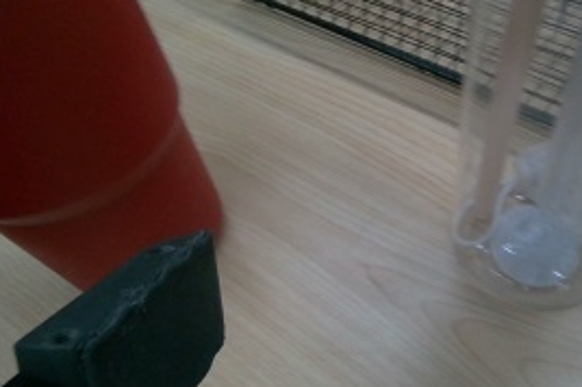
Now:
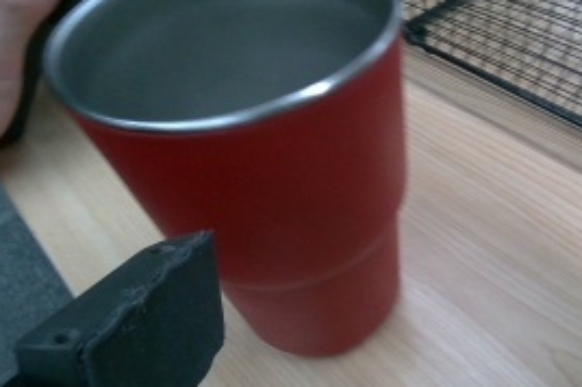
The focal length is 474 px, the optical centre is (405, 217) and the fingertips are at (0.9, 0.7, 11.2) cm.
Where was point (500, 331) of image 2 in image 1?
[320, 255]
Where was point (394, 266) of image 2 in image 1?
[212, 199]
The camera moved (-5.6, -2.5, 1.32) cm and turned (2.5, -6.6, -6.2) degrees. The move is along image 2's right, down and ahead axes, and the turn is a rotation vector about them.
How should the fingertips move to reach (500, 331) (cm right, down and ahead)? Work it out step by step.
Match in image 1: (320, 255)
Lens distortion: small
Corrected for the turn = (320, 255) rotated by (-2.5, 6.6, 6.2) degrees = (370, 269)
Disparity in x = 370 - 500 = -130 px
Pixels from centre = 370 - 405 = -35 px
Depth = (focal length * move right - pixels from centre * move ahead) / disparity = (474 * (-5.6) - (-35) * 1.32) / (-130) = (-2654.4 - (-46.2)) / (-130) = -2608.2 / (-130) = 20.1 cm
Right of the camera = (x - centre x) * depth / focal length = (500 - 405) * 20.1 / 474 = 4.0 cm
Down from the camera = (y - centre y) * depth / focal length = (331 - 217) * 20.1 / 474 = 4.8 cm
From the fingertips = (right, down, depth) - fingertips = (4.0, 4.8, 20.1) - (0.9, 0.7, 11.2) = (3.1, 4.1, 8.9) cm
Would closing now pinch that exact spot? no
